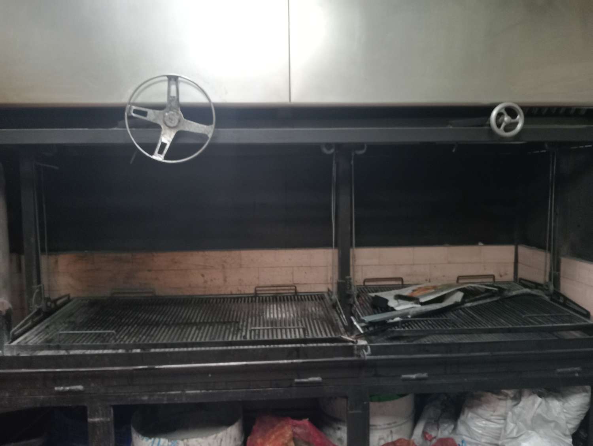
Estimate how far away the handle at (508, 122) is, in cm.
257.0
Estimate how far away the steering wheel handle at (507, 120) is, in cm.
257.0
